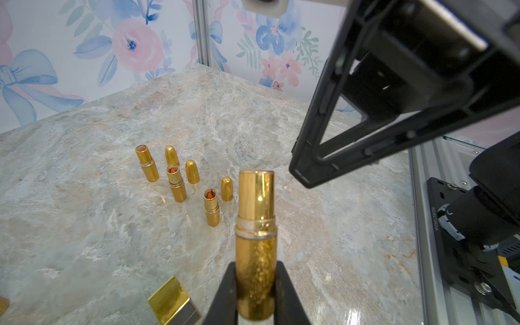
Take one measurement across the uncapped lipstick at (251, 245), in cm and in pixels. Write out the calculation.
Real size ≈ 1.7 cm
Edge pixels: (235, 245), (277, 245)
Size in the image = 277 − 235 = 42 px
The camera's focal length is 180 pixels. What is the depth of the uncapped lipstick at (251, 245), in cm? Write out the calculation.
Distance = focal length × real size / size in the image = 180 × 1.7 / 42 = 7.3 cm
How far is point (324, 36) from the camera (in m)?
0.49
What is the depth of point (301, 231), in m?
0.26
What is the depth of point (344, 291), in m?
0.22
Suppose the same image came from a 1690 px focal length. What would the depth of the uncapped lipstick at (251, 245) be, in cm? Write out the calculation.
Distance = focal length × real size / size in the image = 1690 × 1.7 / 42 = 68.4 cm
